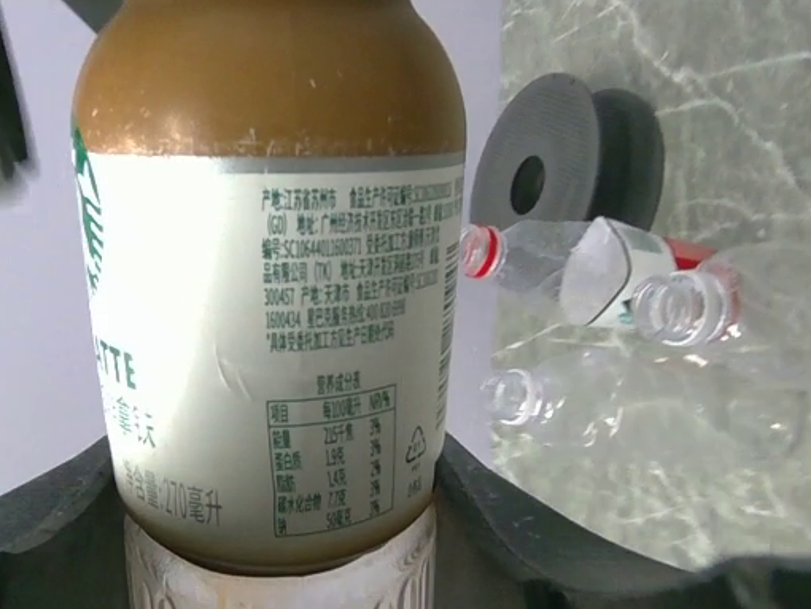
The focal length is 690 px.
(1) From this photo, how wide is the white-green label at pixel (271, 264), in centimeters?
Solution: My estimate is 4.7 centimeters.
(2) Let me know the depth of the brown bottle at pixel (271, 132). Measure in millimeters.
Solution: It's 72 millimeters away.
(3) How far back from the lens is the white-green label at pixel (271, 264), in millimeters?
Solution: Close to 75 millimeters.
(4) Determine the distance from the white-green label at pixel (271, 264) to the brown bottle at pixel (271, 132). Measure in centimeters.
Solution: roughly 1.4 centimeters
